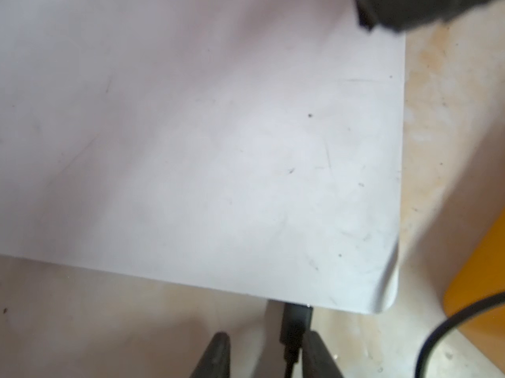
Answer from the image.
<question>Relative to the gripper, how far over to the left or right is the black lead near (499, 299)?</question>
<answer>6.9 centimeters to the right</answer>
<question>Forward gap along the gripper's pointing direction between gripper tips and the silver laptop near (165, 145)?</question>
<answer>4.2 centimeters</answer>
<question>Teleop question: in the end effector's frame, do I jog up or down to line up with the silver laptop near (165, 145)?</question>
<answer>up</answer>
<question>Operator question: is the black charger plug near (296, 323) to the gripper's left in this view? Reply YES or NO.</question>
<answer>NO</answer>
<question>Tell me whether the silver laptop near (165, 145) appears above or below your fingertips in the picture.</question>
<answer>above</answer>
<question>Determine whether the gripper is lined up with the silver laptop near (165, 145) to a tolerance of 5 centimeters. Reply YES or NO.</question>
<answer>NO</answer>
